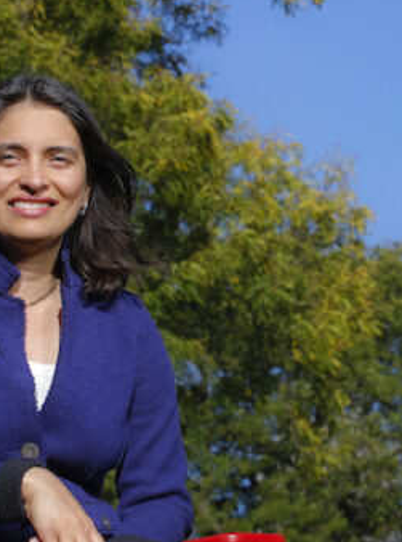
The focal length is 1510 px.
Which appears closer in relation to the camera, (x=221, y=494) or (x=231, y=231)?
(x=231, y=231)

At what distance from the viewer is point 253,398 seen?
13798 mm

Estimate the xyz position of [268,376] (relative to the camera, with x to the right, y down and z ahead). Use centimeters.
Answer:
(57, 88, 1278)

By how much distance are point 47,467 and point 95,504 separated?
107 millimetres

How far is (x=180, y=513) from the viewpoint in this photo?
9.22 feet

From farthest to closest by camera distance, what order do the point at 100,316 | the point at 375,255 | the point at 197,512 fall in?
the point at 375,255 > the point at 197,512 > the point at 100,316

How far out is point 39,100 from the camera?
116 inches

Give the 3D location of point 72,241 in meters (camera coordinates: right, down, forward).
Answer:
(-0.25, -0.06, 3.03)

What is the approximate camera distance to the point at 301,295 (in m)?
11.3

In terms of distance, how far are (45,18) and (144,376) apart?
23.6ft

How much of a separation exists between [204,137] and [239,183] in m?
1.01

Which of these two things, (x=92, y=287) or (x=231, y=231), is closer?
(x=92, y=287)

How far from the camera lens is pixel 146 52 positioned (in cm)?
1177

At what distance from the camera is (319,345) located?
1103cm

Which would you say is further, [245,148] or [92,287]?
[245,148]

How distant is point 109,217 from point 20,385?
0.51 m

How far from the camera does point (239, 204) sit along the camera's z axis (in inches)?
413

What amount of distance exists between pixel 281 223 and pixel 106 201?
793cm

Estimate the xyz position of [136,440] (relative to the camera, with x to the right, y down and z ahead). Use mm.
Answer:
(-118, 313, 2840)

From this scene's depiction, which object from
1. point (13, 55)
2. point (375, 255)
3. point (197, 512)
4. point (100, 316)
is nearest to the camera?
point (100, 316)

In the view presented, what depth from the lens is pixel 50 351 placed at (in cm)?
282

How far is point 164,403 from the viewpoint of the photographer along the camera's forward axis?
114 inches

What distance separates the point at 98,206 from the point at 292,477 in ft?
65.7
